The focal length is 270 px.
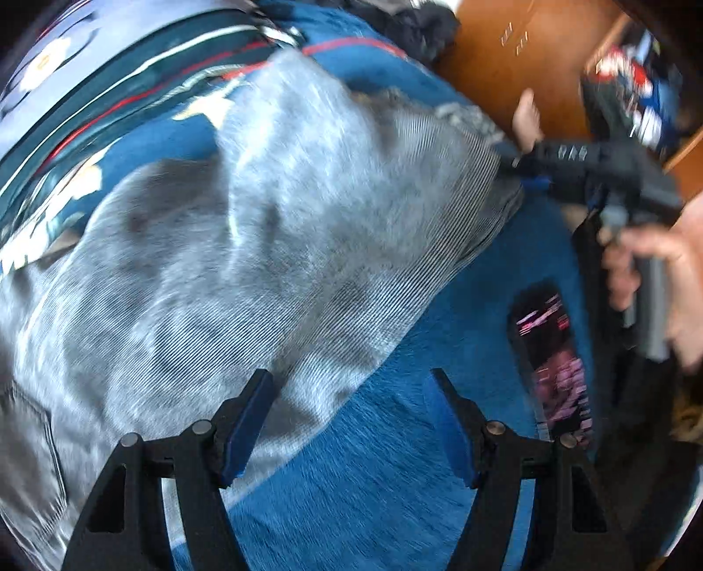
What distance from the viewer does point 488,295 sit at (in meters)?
0.160

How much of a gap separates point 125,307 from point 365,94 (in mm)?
251

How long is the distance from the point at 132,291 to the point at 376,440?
0.151 metres

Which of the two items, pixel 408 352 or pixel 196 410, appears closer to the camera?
pixel 196 410

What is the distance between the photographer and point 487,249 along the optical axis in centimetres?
17.1

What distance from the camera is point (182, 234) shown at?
129mm

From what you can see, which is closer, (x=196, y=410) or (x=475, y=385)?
(x=196, y=410)

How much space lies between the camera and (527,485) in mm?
125

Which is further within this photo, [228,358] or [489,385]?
[489,385]

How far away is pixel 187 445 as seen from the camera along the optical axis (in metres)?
0.060

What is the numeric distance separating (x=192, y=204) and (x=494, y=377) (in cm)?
21.2

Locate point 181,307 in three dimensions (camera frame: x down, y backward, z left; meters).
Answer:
(0.003, -0.115, 0.081)

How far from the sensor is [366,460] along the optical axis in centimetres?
12.1

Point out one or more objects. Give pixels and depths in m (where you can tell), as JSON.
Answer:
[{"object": "wooden cabinet", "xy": [519, 62]}, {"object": "dark phone", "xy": [554, 365], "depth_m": 0.154}, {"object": "blue blanket", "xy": [378, 461], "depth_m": 0.121}]

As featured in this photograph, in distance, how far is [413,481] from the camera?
0.120m

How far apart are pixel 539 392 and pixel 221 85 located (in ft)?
1.224

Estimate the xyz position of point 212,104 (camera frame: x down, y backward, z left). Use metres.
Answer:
(-0.174, -0.168, 0.118)

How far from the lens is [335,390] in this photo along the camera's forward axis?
4.61 inches
